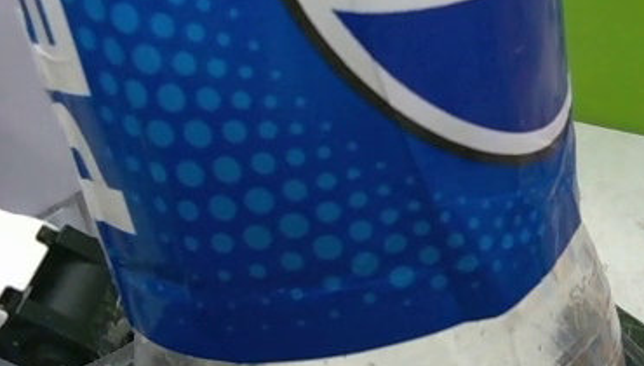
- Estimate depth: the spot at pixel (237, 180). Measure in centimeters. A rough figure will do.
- 7 cm
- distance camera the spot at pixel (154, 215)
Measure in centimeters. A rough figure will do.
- 8 cm
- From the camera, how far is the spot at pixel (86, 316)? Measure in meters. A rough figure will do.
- 0.45 m
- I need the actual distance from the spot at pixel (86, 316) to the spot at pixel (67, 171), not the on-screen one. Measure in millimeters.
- 337 mm
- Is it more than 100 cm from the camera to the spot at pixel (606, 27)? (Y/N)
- N
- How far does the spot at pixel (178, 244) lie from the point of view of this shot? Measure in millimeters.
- 77 mm
